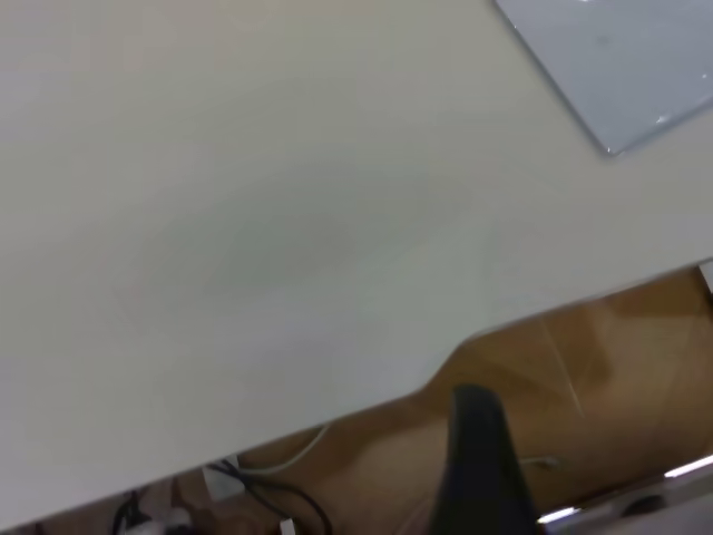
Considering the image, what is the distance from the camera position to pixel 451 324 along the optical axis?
46.6 cm

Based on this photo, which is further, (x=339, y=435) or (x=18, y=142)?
(x=339, y=435)

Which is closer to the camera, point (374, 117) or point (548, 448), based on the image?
point (374, 117)

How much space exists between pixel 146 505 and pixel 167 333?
0.860 meters

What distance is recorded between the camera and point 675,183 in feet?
1.628

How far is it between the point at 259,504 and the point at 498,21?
3.133 ft

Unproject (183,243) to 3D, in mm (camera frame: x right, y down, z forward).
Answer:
(-126, -23, 479)

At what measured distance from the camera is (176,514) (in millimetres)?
1194

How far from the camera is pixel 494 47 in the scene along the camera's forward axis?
20.63 inches

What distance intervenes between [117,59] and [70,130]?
0.215 feet

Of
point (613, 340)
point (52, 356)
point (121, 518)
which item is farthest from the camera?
point (613, 340)

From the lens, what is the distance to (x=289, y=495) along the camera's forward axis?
4.000 ft

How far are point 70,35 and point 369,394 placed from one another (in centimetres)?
35.1

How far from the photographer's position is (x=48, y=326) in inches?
18.16

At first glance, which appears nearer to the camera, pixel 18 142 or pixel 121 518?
pixel 18 142

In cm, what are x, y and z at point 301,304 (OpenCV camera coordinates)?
(-4.3, 2.0, 46.8)

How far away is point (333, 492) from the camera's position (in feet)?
4.011

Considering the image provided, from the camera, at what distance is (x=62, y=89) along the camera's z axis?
0.509m

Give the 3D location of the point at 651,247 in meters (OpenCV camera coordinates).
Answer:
(0.201, -0.019, 0.483)

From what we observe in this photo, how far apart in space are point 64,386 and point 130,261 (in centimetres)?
9.3

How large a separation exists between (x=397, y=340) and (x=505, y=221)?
117 mm

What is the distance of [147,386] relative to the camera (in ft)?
1.481

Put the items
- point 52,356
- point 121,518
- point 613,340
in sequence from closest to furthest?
point 52,356
point 121,518
point 613,340
